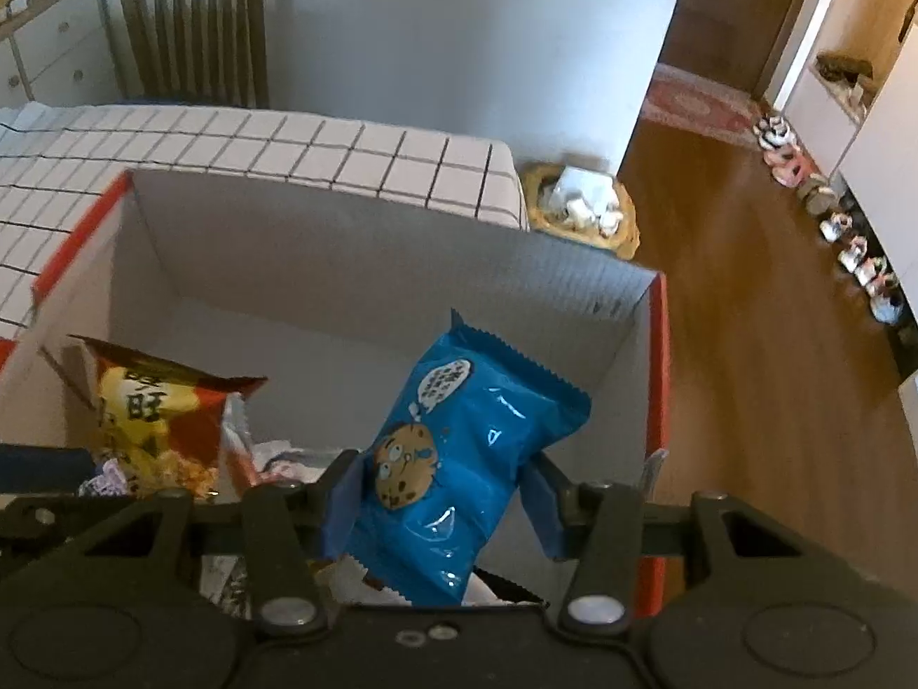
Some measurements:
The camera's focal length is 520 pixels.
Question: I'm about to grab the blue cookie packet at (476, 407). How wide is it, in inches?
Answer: 1.6 inches, roughly.

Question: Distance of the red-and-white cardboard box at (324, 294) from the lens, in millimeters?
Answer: The red-and-white cardboard box at (324, 294) sits about 277 millimeters away.

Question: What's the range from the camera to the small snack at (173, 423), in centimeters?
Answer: The depth is 19.9 centimeters.

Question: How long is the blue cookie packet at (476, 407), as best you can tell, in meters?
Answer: Probably 0.074 meters.

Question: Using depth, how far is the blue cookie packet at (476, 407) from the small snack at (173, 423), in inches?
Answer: It comes to 5.5 inches.

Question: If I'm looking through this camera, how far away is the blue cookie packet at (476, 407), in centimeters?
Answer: It's about 13.6 centimeters away.

